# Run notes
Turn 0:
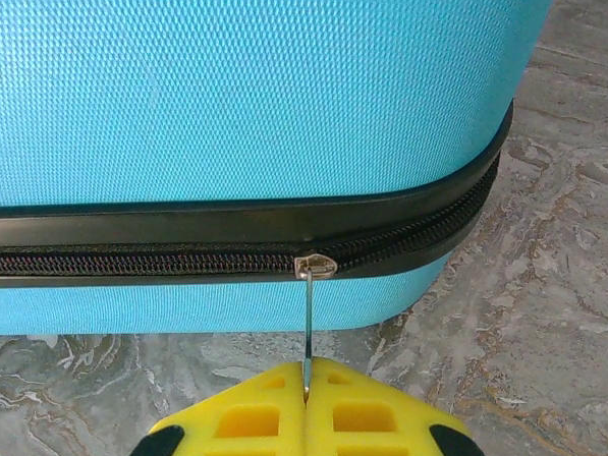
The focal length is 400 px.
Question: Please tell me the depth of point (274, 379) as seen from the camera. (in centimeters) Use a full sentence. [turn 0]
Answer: As far as I can tell, point (274, 379) is 8.2 cm from the camera.

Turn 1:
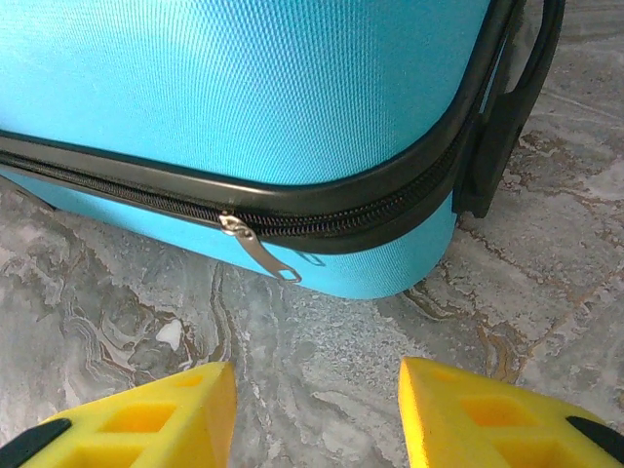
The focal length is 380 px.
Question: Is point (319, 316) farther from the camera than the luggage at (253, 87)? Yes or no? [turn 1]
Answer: yes

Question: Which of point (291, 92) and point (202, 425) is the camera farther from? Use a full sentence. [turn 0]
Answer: From the camera's viewpoint, the farther of point (291, 92) and point (202, 425) is point (291, 92).

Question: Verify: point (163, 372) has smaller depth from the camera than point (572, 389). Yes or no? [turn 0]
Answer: no

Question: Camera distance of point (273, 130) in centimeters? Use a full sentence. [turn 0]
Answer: The scene depth at point (273, 130) is 9.2 cm.

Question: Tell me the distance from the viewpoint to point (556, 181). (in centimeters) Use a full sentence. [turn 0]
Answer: Point (556, 181) is at a depth of 24.5 cm.

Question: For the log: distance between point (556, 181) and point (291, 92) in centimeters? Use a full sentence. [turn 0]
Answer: The actual distance between point (556, 181) and point (291, 92) is close to 22.5 cm.

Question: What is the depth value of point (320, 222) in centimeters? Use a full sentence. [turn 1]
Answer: The depth of point (320, 222) is 12.5 cm.

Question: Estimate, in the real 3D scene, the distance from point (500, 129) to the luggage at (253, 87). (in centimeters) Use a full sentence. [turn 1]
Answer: The straight-line distance between point (500, 129) and the luggage at (253, 87) is 11.6 cm.

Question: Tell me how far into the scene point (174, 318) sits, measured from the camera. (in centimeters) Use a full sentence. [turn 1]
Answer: The distance from the camera to point (174, 318) comes out to 25.8 cm.

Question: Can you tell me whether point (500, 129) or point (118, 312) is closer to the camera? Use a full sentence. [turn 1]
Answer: Point (500, 129) and point (118, 312) differ in depth, and the closer of them is point (500, 129).

